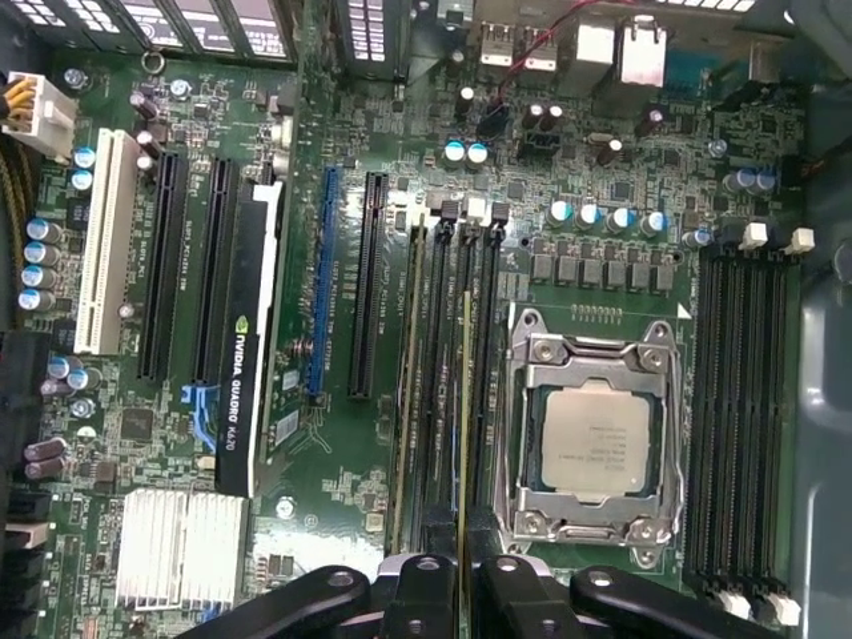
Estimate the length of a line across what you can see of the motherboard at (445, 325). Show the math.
Physical span ≈ 31.3 cm
Edges: (39, 332), (797, 319)
Span in pixels = sqrt((797 - 39)^2 + (332 - 319)^2) = 758 px
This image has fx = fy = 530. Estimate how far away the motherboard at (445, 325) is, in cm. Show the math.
Depth = focal length * physical span / span in pixels = 530 * 31.3 / 758 = 21.9 cm
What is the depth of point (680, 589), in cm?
21.8
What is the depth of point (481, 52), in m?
0.210
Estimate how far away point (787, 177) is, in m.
0.230
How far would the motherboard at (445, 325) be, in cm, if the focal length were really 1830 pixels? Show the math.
Depth = focal length * physical span / span in pixels = 1830 * 31.3 / 758 = 75.6 cm
